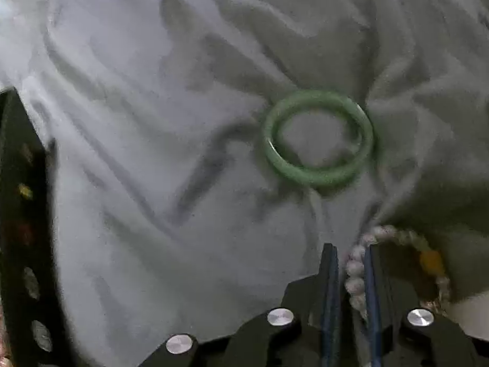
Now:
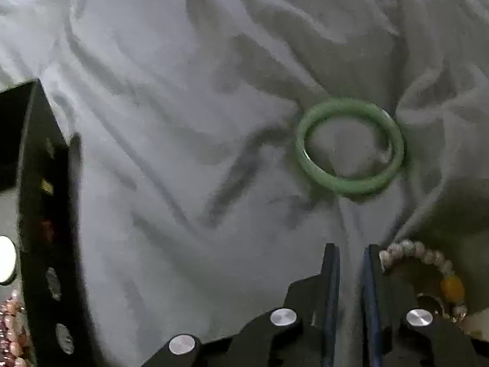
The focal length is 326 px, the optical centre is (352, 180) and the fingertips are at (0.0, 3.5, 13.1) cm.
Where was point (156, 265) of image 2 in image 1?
[126, 262]
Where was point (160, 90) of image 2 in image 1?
[133, 93]
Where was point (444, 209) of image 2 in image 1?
[420, 195]
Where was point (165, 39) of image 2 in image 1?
[138, 43]
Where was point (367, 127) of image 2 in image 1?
[336, 118]
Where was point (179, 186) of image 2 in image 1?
[148, 185]
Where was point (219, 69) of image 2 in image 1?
[190, 69]
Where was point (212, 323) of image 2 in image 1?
[180, 318]
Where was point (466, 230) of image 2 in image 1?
[443, 216]
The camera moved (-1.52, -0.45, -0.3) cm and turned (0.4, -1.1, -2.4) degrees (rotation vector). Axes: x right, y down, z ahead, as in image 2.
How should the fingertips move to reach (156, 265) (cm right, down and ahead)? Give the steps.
In image 1: (126, 262)
Lens distortion: too large to triangulate
Depth ≈ 13.3 cm
Right of the camera ≈ -9.5 cm
Down from the camera ≈ 4.1 cm
Offset = (right, down, depth) - fingertips = (-9.5, 4.1, 13.3) - (0.0, 3.5, 13.1) = (-9.5, 0.6, 0.2) cm
Between the fingers? no
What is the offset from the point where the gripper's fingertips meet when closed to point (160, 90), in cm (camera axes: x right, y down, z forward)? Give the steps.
In image 1: (133, 93)
Lens distortion: too large to triangulate
Depth ≈ 19.3 cm
Right of the camera ≈ -13.4 cm
Down from the camera ≈ -6.3 cm
Offset = (right, down, depth) - fingertips = (-13.4, -6.3, 19.3) - (0.0, 3.5, 13.1) = (-13.4, -9.8, 6.2) cm
Between the fingers? no
